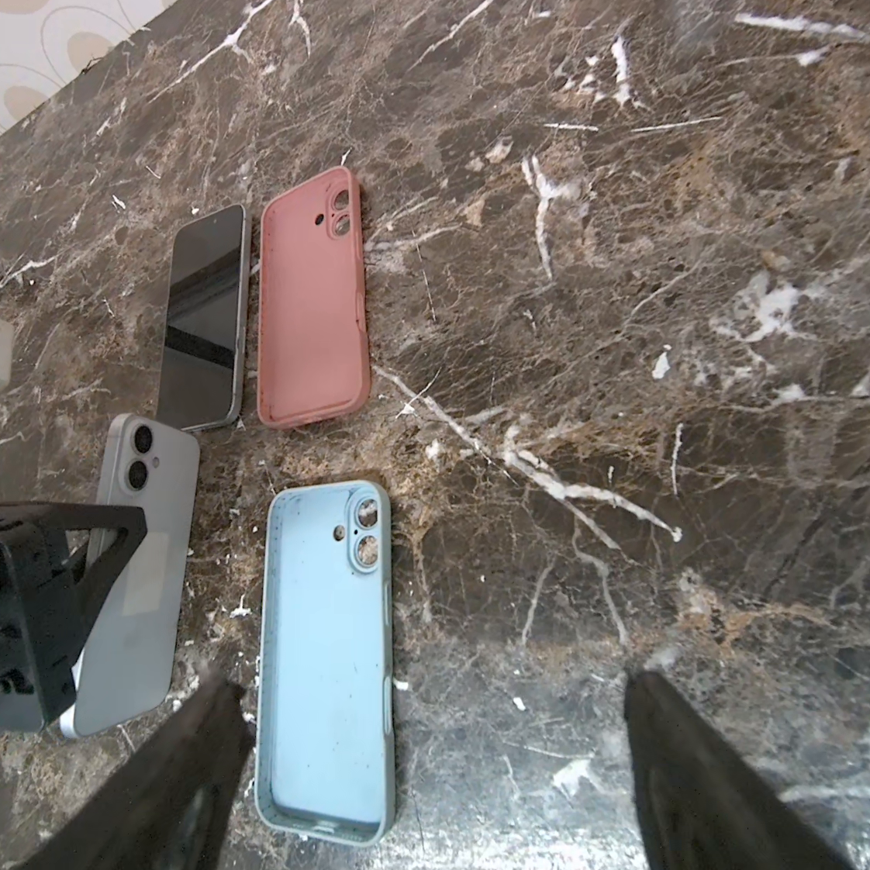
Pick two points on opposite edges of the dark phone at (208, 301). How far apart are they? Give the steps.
Real size ~ 14.8 cm
Endpoints: (196, 430), (218, 210)
Size in the image = sqrt((218 - 196)**2 + (430 - 210)**2) = 221 px
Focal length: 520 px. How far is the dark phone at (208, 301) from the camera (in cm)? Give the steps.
Distance = focal length * real size / size in the image = 520 * 14.8 / 221 = 34.8 cm
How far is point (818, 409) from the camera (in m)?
0.200
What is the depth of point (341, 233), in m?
0.326
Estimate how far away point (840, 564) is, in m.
0.186
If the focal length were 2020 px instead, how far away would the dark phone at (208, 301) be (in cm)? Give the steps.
Distance = focal length * real size / size in the image = 2020 * 14.8 / 221 = 135.3 cm
